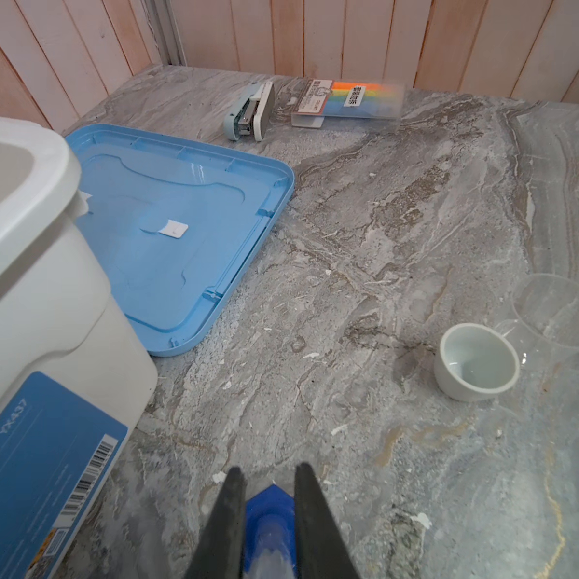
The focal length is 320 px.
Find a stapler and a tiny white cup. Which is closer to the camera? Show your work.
Stapler: at (251, 111), depth: about 42.6 cm
Tiny white cup: at (476, 366), depth: about 22.6 cm
Compare the depths: 22.6 < 42.6
Closer: tiny white cup
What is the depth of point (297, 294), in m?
0.287
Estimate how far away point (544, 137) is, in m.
0.373
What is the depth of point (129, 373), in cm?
20.5
